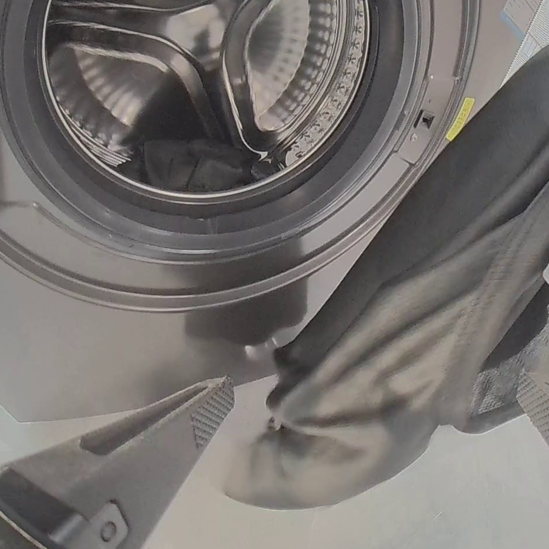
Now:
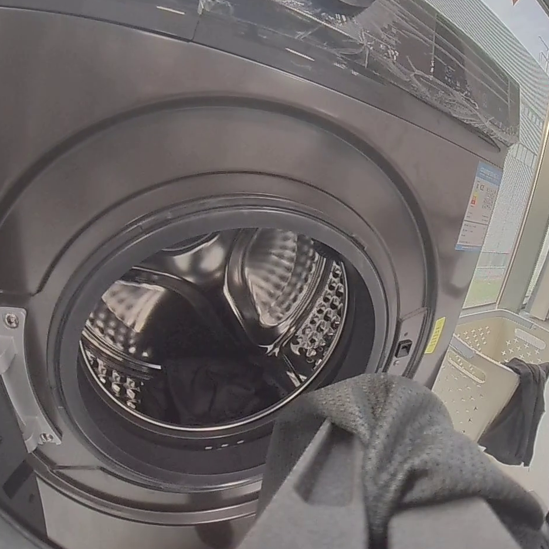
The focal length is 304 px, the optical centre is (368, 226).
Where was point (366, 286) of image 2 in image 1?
[400, 3]
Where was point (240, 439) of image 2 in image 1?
[218, 211]
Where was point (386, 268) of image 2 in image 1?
out of view
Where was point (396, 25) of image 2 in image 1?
out of view
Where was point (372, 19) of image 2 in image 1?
out of view
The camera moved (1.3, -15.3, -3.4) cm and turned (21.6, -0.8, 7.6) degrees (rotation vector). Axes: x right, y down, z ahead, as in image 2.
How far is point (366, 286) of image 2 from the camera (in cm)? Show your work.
Same point in image 1: (400, 3)
Lens distortion: too large to triangulate
Depth by eye ≈ 29.9 cm
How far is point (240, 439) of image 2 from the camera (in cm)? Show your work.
Same point in image 1: (218, 211)
Lens distortion: too large to triangulate
Depth by eye ≈ 32.4 cm
